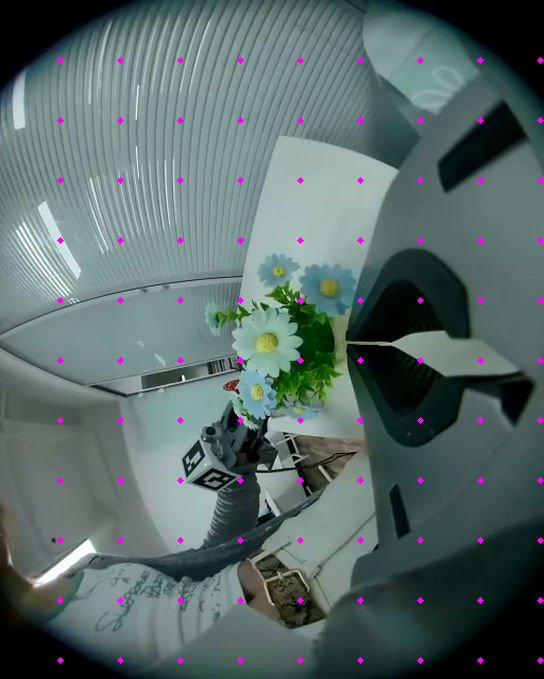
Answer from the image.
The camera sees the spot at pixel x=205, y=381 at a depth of 242.6 cm.
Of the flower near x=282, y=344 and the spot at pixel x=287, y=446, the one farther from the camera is the spot at pixel x=287, y=446.
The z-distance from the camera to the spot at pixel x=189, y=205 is 38.4 cm.
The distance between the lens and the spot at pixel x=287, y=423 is 47.9 cm.
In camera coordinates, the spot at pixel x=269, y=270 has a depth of 13.7 cm.
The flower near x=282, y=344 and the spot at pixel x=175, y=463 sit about 284.0 cm from each other.
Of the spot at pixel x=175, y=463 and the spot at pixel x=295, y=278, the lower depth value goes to the spot at pixel x=295, y=278.
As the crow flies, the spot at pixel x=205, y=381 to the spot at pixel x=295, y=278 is 250.6 cm.
